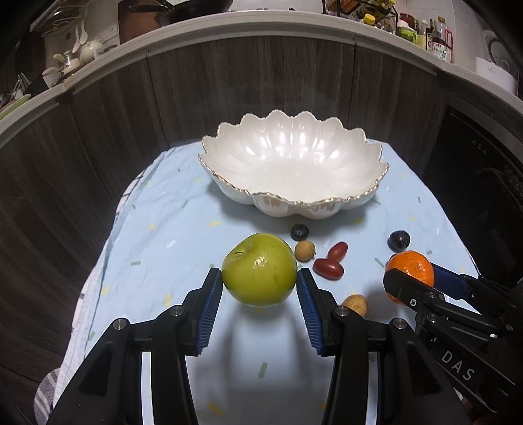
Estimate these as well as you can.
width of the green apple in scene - 4.5 cm.
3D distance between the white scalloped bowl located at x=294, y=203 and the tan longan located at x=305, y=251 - 5.2 cm.
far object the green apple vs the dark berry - The dark berry.
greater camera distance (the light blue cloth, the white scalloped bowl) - The light blue cloth.
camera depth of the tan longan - 20.8 cm.
